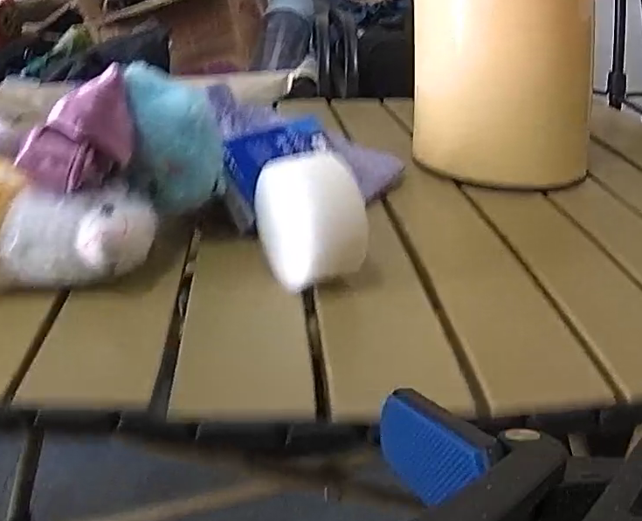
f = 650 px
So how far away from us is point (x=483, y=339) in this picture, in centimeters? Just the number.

27.6

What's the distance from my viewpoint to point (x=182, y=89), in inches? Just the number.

12.6

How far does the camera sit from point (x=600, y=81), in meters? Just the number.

1.315

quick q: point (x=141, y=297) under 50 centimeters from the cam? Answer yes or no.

yes

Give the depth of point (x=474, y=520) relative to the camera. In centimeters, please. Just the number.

7.3

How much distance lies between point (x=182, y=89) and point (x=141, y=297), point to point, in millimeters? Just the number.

108

